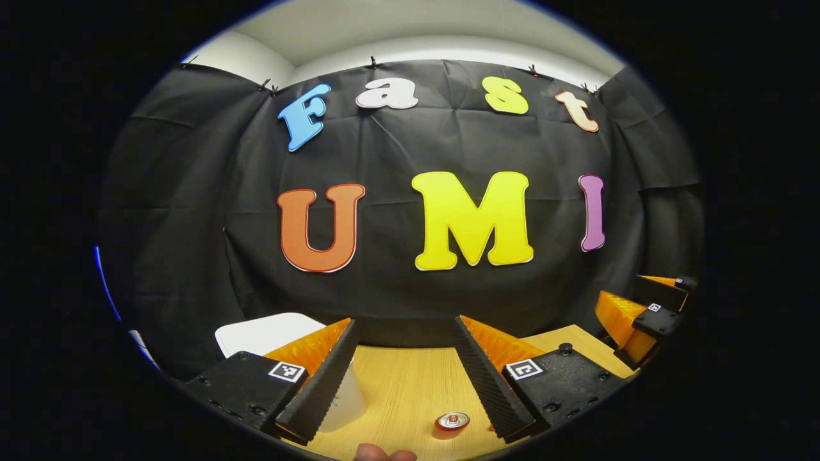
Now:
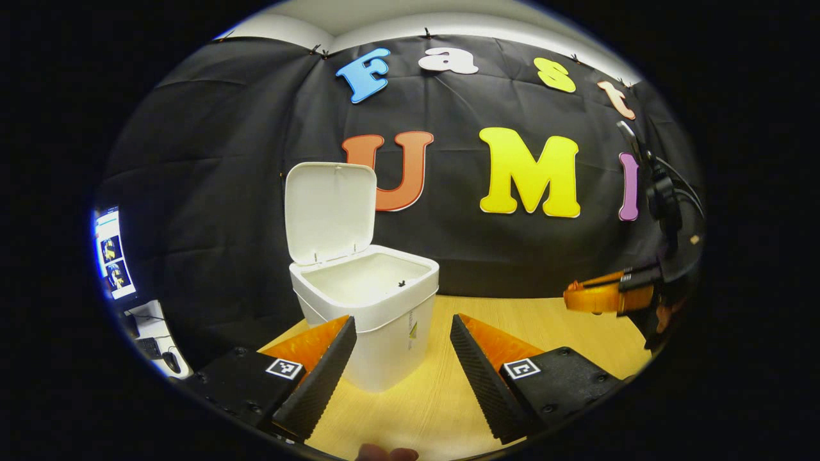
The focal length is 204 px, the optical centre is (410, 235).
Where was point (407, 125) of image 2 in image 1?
[339, 176]
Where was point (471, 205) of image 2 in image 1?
[406, 264]
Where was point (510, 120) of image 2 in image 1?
[448, 160]
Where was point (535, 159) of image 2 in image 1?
[476, 203]
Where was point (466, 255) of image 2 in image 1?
[406, 313]
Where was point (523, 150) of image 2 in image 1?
[461, 195]
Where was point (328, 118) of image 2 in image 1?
[267, 168]
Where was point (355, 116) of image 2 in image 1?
[291, 166]
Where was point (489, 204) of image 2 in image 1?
[426, 261]
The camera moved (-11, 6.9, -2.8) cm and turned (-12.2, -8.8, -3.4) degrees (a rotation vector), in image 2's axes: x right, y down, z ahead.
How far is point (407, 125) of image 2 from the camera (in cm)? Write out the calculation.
Same point in image 1: (339, 176)
Lens distortion: too large to triangulate
Depth ≈ 58.8 cm
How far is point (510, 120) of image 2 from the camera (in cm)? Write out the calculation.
Same point in image 1: (448, 160)
Lens distortion: too large to triangulate
Depth ≈ 49.7 cm
